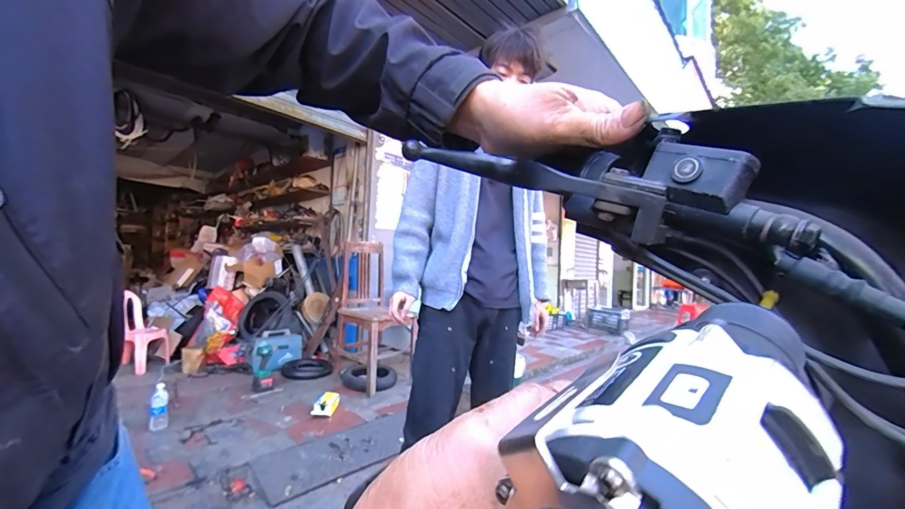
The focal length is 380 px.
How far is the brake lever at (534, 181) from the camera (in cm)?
28.2
